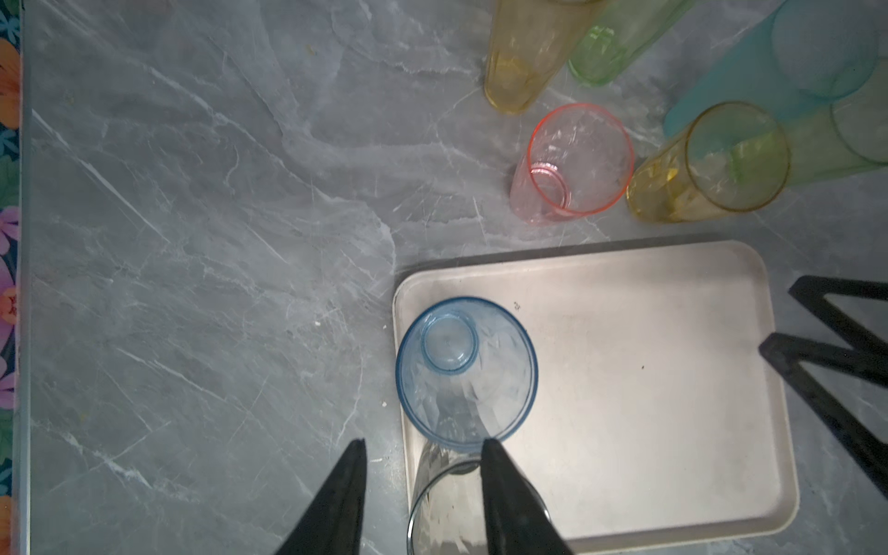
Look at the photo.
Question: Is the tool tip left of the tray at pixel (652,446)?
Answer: yes

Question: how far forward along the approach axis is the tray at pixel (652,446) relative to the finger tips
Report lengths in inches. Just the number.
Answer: 5.8

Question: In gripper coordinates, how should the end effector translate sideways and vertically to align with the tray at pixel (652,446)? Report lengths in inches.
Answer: 9.2 right, 7.7 down

